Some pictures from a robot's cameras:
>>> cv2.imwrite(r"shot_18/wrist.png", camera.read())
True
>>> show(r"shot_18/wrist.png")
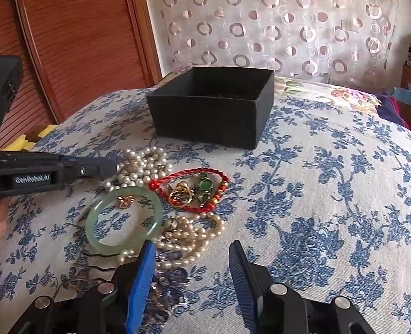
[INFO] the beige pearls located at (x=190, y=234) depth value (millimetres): 153
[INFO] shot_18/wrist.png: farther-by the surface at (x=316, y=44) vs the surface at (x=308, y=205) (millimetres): 1393
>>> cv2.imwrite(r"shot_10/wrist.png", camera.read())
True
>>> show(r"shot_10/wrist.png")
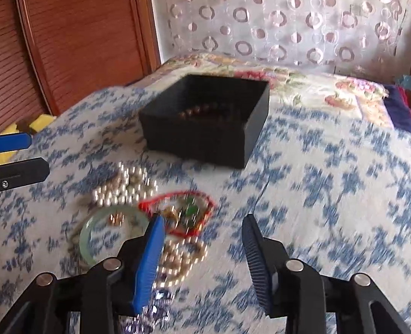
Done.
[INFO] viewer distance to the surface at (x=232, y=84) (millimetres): 320
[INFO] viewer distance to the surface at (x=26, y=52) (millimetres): 642
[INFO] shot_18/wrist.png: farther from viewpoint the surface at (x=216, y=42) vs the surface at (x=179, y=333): surface at (x=216, y=42)
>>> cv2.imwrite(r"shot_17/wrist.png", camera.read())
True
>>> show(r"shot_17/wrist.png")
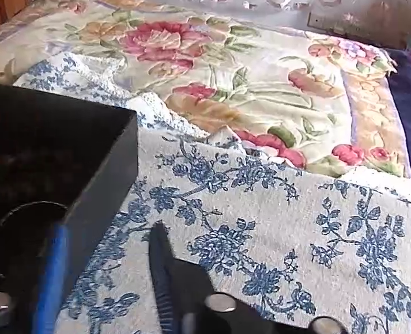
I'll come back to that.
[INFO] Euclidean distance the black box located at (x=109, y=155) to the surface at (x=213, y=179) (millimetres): 94
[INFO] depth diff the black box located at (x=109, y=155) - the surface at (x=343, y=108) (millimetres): -705
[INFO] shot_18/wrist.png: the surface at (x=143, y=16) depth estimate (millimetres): 1805
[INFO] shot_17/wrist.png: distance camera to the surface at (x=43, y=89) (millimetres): 716
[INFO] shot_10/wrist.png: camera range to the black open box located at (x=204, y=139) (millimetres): 242
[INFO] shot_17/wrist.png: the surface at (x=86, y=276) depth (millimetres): 184
